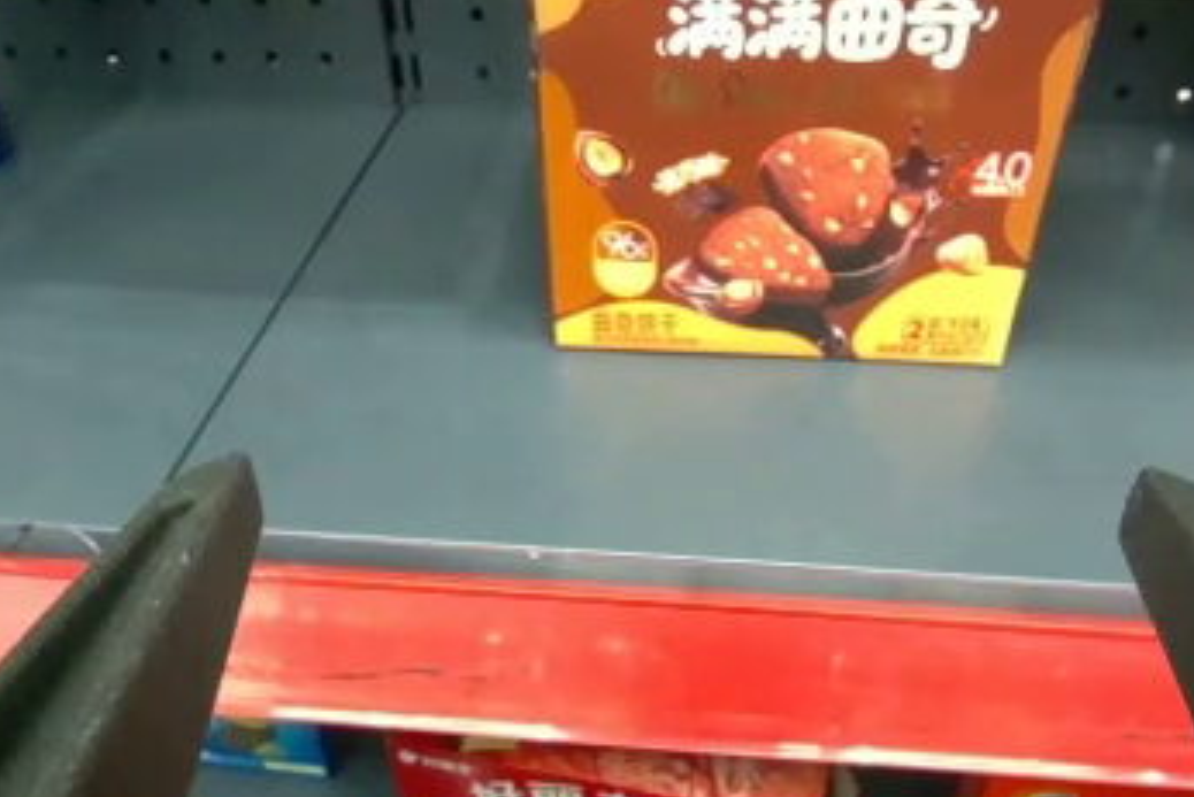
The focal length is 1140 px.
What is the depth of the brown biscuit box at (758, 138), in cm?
29.3
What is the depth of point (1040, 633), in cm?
26.5
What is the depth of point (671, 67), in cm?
27.6
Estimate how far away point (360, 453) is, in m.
0.31
